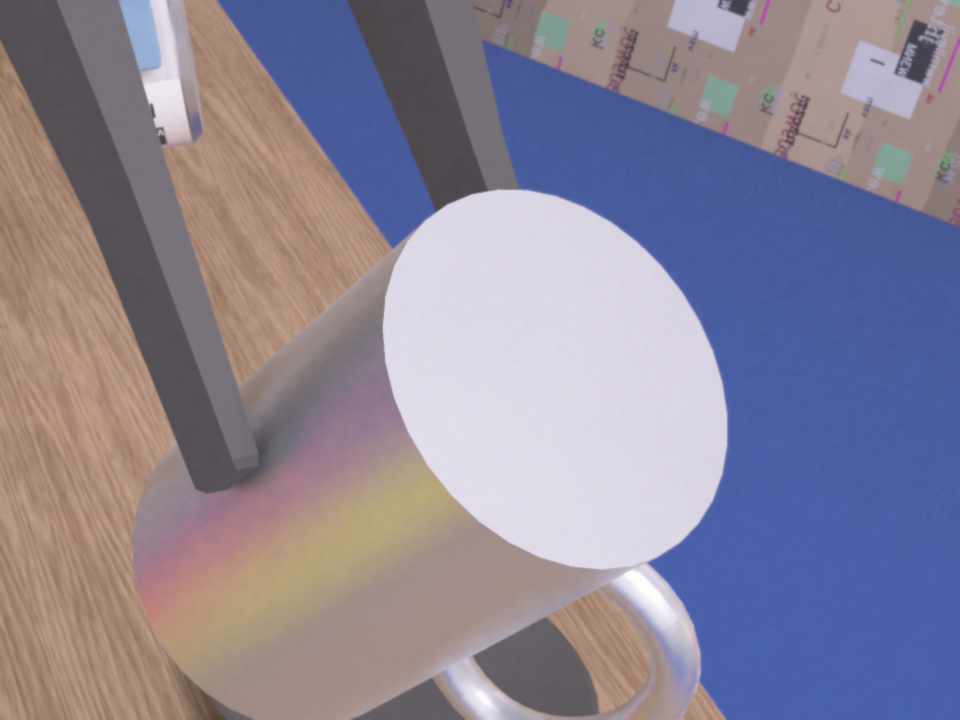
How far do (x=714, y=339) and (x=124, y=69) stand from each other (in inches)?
103.83

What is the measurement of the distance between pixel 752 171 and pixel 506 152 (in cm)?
321.3

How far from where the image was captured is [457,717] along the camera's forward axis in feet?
2.864

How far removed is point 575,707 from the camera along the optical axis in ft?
2.863

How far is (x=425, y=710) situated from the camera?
872mm

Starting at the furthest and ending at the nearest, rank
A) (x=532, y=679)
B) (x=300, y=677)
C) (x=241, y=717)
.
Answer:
1. (x=532, y=679)
2. (x=241, y=717)
3. (x=300, y=677)

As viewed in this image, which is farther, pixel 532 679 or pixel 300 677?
pixel 532 679

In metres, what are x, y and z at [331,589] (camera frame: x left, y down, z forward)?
(0.028, 0.043, 0.380)

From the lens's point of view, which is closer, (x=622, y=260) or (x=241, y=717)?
(x=622, y=260)

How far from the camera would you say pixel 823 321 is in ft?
10.329

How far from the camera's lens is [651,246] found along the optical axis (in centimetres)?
322.8

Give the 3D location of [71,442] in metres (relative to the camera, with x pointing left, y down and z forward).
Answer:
(0.199, 0.040, 0.985)

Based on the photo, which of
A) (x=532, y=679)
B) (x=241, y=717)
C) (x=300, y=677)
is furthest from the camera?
(x=532, y=679)

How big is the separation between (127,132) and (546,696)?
53.6 cm

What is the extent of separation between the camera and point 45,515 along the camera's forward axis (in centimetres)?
93.0

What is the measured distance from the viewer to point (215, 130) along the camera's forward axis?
1.333m

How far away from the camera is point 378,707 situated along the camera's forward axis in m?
0.865

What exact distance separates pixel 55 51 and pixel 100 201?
31mm

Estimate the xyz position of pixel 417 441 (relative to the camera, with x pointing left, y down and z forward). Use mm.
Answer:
(11, 14, 343)

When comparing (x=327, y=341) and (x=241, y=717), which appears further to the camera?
(x=241, y=717)

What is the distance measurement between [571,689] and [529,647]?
0.110 ft

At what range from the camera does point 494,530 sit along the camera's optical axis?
344mm
